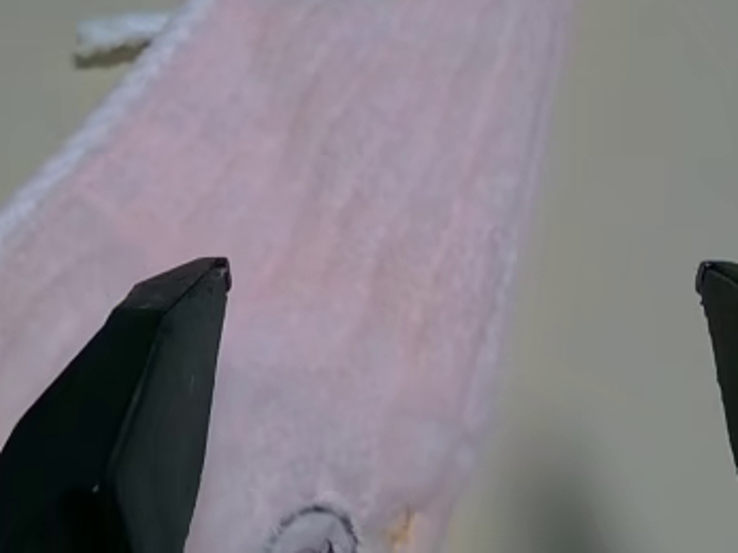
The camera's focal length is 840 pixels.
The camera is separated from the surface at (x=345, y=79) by 23.4 centimetres.
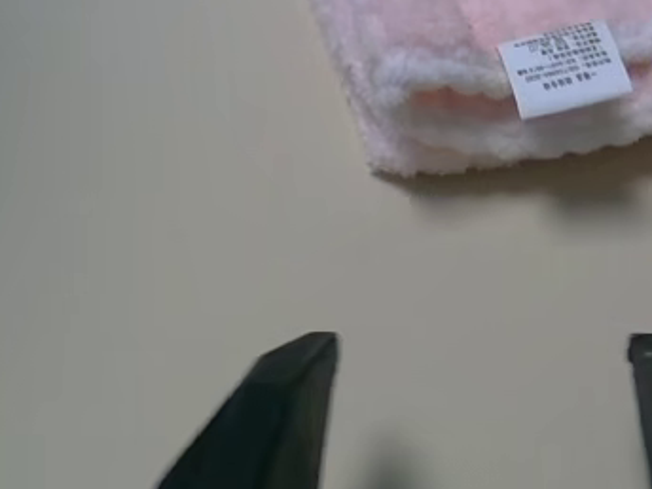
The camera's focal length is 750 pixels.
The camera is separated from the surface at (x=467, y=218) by 18.7 centimetres.
